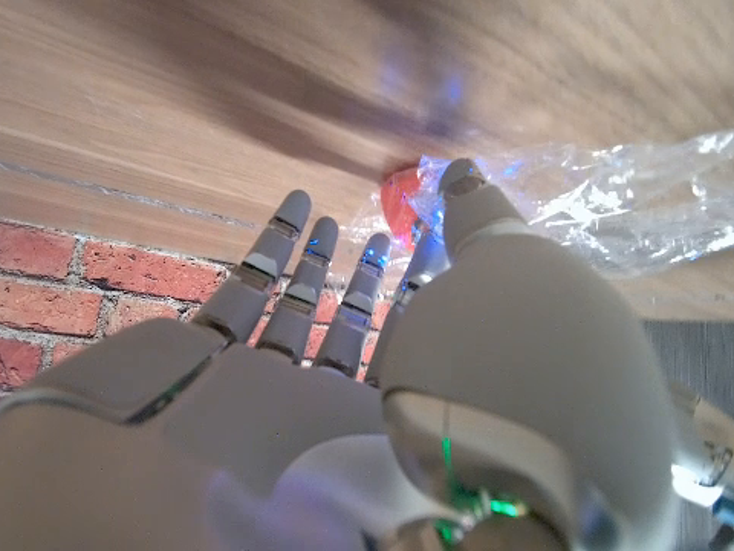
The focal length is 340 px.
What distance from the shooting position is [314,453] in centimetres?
5.9

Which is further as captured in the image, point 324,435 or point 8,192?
point 8,192

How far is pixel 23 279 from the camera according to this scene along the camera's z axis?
442 mm

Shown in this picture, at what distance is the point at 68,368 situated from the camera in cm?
5.9

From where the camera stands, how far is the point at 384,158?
17.9 cm

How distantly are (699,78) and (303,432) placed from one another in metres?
0.152

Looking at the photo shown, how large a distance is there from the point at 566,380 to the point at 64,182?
0.366 meters

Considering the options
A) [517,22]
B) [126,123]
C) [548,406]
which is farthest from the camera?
[126,123]

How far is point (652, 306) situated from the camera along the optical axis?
1.633 ft

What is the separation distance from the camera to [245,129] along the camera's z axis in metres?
0.168

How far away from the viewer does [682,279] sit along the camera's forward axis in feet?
1.111

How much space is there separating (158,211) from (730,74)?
1.239ft

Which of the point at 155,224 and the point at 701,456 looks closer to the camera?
the point at 701,456

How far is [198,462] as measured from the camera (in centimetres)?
5.3

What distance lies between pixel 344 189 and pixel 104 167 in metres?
0.169

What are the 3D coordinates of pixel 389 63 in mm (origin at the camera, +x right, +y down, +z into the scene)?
(7, -67, 119)

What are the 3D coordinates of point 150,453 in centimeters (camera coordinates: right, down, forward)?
(-3.4, 2.6, 5.2)

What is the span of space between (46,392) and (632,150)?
0.197 metres

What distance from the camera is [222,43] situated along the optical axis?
0.118 m

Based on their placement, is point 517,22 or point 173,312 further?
point 173,312

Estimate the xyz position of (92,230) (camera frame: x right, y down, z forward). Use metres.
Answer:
(-0.360, -0.054, 0.439)

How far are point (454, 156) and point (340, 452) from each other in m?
0.146

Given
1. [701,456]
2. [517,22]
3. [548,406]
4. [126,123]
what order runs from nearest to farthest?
[548,406] → [517,22] → [126,123] → [701,456]
